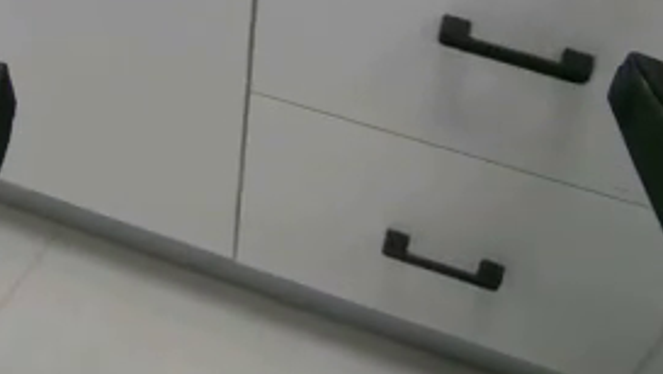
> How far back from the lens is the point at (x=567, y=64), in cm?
52.6 centimetres from the camera.
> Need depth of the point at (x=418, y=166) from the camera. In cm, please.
63.2 centimetres or so.
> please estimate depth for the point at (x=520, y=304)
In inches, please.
27.4 inches or so.
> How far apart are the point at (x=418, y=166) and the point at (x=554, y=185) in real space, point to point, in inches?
Looks like 4.0 inches.
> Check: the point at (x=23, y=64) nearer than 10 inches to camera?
No
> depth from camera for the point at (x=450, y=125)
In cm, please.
It's roughly 59.7 centimetres from the lens.
